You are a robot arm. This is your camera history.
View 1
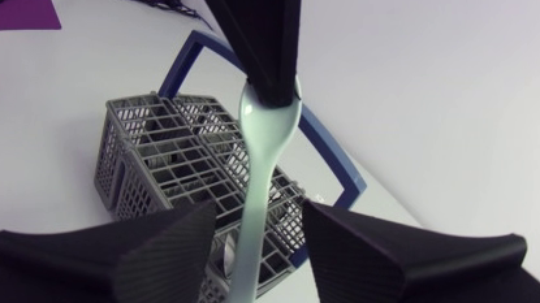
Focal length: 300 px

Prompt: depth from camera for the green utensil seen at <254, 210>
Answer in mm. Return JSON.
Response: {"estimate_mm": 131}

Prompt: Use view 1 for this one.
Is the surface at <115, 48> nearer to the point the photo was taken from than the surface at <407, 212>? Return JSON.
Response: {"estimate": true}

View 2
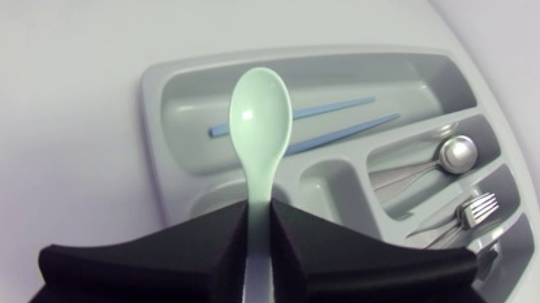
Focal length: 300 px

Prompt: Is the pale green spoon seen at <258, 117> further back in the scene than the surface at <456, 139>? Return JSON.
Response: {"estimate": false}

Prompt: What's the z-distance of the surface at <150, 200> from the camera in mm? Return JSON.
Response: {"estimate_mm": 178}

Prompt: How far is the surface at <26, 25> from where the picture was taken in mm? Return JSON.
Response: {"estimate_mm": 183}

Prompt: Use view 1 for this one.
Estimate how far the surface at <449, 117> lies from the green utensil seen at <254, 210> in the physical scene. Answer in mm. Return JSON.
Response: {"estimate_mm": 667}

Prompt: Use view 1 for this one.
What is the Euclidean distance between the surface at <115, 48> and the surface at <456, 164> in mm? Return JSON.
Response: {"estimate_mm": 840}

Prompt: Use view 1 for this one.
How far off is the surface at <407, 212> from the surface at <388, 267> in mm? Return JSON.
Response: {"estimate_mm": 733}

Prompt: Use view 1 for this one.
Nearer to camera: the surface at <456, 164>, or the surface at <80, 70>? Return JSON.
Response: {"estimate": "surface at <80, 70>"}

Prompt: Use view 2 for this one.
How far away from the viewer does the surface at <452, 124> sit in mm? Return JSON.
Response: {"estimate_mm": 250}

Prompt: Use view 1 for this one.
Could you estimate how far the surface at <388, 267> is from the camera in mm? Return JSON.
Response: {"estimate_mm": 56}

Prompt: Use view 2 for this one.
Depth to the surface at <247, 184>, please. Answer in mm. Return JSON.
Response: {"estimate_mm": 104}

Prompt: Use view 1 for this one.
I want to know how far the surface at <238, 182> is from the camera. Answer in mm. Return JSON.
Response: {"estimate_mm": 269}

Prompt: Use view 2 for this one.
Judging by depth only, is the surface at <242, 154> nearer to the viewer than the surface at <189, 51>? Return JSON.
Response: {"estimate": true}

